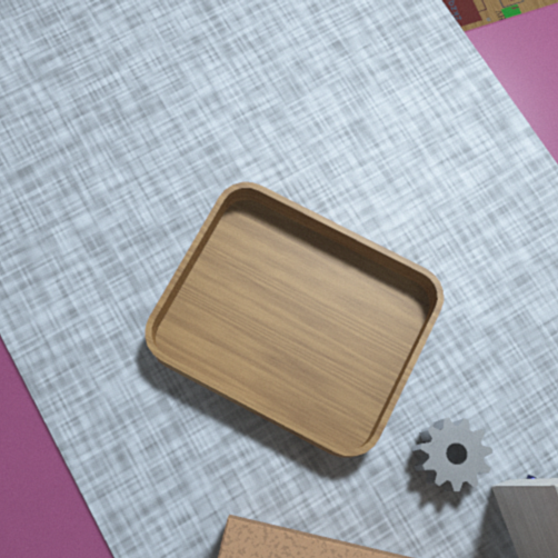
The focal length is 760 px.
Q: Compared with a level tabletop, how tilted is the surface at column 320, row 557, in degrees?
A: 0 deg
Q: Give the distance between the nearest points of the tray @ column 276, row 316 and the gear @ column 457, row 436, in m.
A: 0.018m
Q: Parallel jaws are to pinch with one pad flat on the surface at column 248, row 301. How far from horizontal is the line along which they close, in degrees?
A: 90 deg
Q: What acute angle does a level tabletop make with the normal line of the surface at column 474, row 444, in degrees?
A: 90 deg
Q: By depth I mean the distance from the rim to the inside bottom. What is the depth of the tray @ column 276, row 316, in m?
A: 0.016m
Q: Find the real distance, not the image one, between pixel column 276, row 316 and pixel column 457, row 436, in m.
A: 0.101m
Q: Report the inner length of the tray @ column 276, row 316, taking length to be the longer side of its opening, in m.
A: 0.113m
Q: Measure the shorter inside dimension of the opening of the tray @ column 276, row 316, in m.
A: 0.091m
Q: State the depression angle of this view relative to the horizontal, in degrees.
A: 74 deg
